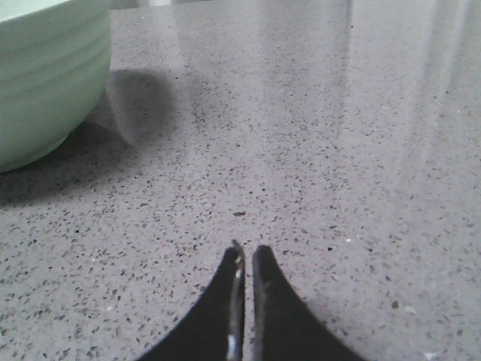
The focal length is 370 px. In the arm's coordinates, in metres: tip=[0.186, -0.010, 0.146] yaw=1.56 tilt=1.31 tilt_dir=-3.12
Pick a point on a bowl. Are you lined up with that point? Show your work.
Bowl: pixel (45, 75)
Spot straight below the gripper: (257, 337)
Error right in the picture ~ -0.097 m
Error up in the picture ~ 0.109 m
Picture right, in the arm's axes = (cos(yaw), sin(yaw)) = (cos(1.56), sin(1.56)) = (0.011, 1.000)
Picture up, in the arm's axes = (-sin(yaw), cos(yaw)) = (-1.000, 0.011)
Move = error right * picture right + error up * picture up = -0.097 * (0.011, 1.000) + 0.109 * (-1.000, 0.011) = (-0.110, -0.096) m
Goal = tip + move = (0.186, -0.010) + (-0.110, -0.096) = (0.076, -0.106) m
Distance to move = sqrt((-0.110)**2 + (-0.096)**2) = 0.146 m
Lined up (within 0.02 m)? 0.146 >= 0.02, so no
